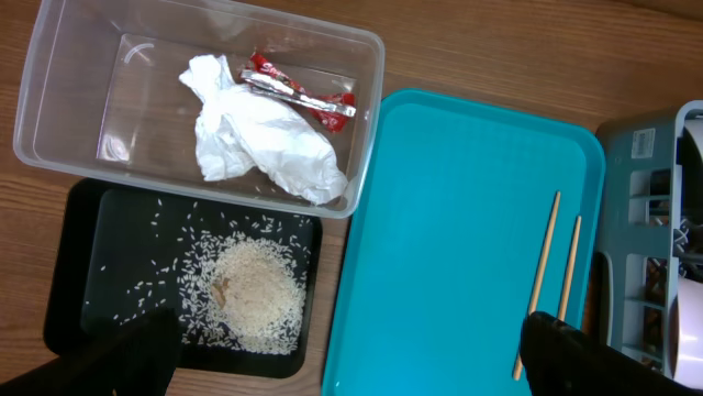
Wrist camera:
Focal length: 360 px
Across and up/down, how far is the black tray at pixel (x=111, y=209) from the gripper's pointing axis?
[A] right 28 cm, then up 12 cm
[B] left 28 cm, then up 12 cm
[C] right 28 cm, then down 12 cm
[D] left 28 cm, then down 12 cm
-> D
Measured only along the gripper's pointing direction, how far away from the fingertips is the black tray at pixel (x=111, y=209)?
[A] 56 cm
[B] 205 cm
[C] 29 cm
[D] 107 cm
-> C
